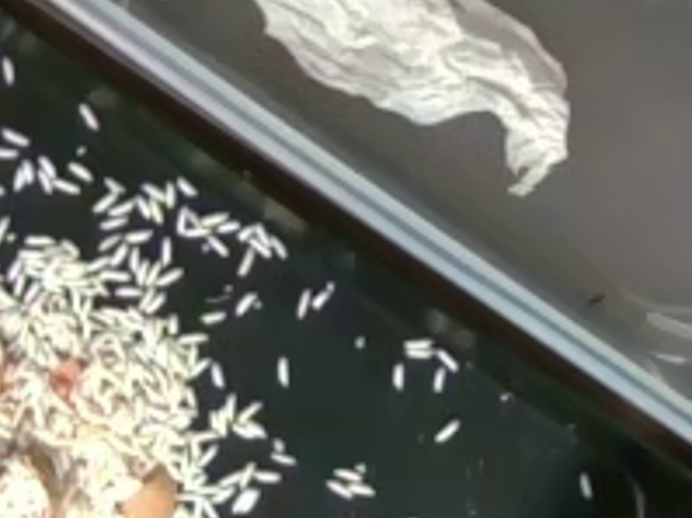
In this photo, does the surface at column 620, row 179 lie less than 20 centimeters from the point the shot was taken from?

no

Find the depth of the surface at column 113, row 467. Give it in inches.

The surface at column 113, row 467 sits about 11.2 inches away.

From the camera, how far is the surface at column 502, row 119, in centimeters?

I'd say 26.8 centimeters.

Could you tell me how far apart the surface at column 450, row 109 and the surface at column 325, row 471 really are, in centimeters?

About 9.5 centimeters, straight-line.

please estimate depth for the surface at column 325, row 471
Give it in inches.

It's about 11.3 inches away.

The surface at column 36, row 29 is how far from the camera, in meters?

It's about 0.282 meters away.

